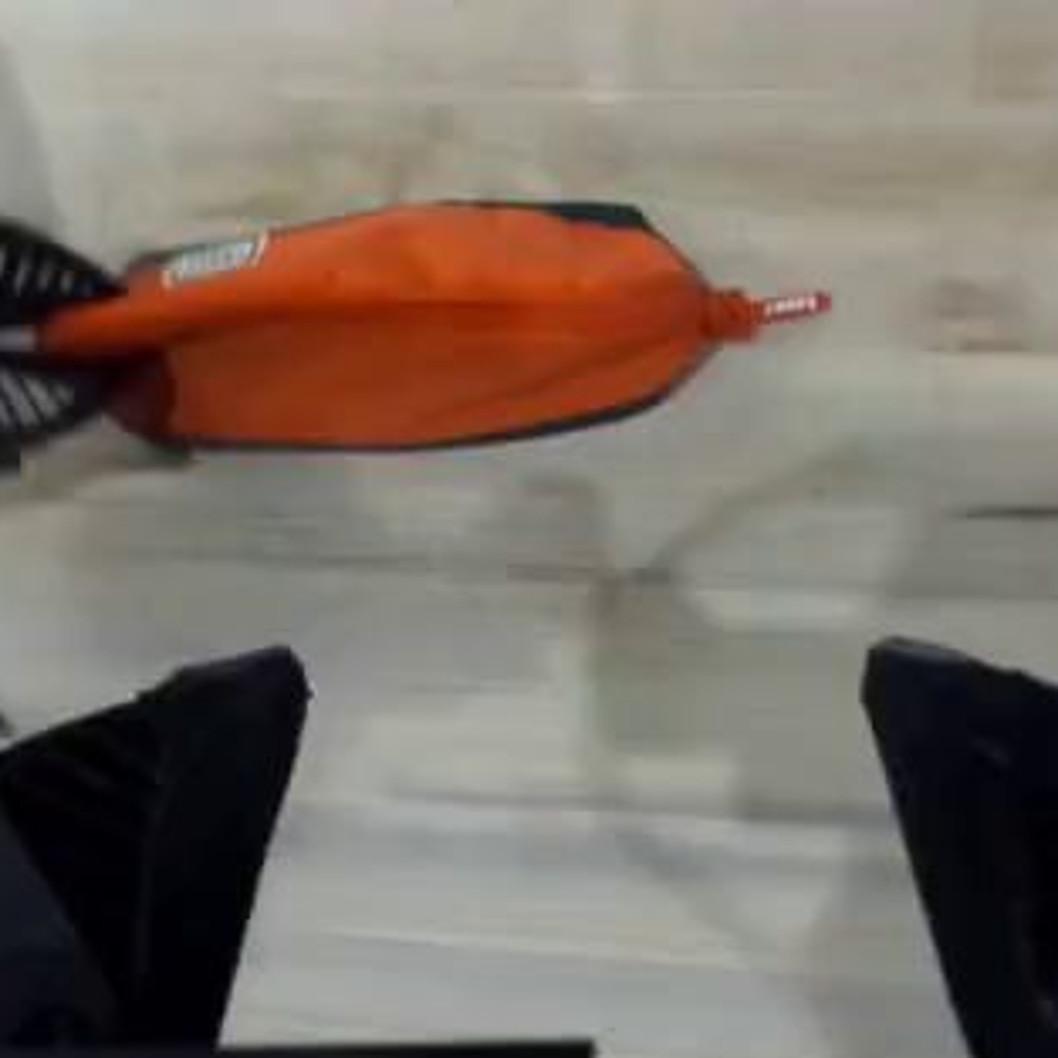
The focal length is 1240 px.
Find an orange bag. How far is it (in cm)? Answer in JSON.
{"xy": [437, 322], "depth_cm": 39.2}
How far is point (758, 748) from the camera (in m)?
0.474
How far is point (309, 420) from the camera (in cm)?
43.9
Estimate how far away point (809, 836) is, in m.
0.474
